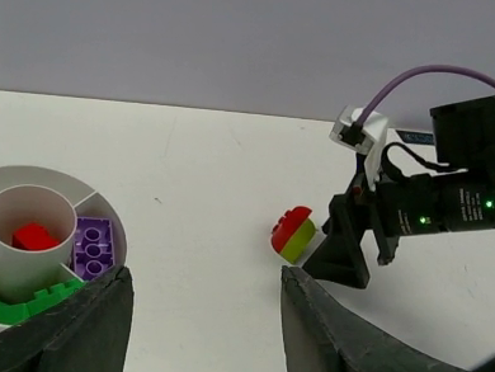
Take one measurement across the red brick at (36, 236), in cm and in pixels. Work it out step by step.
Physical span ≈ 2.8 cm
Edge pixels: (13, 236), (52, 236)
Span in pixels = 52 - 13 = 39 px
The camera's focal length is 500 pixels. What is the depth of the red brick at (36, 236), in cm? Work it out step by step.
Depth = focal length · physical span / span in pixels = 500 · 2.8 / 39 = 35.9 cm
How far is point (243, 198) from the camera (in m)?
0.620
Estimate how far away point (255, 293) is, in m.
0.533
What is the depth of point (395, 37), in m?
0.709
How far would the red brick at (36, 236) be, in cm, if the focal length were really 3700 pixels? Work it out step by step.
Depth = focal length · physical span / span in pixels = 3700 · 2.8 / 39 = 265.6 cm
